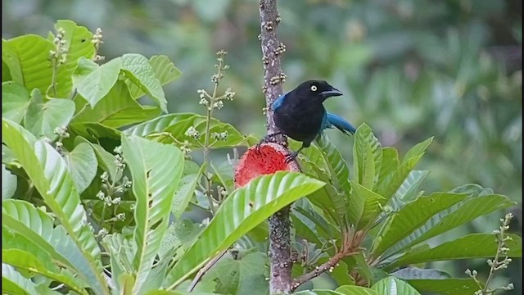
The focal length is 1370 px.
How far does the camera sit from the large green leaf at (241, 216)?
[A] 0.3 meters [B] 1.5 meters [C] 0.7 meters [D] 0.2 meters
B

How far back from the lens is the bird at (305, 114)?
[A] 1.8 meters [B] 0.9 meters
A

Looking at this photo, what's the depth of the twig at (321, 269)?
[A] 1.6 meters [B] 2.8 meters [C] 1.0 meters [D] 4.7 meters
A

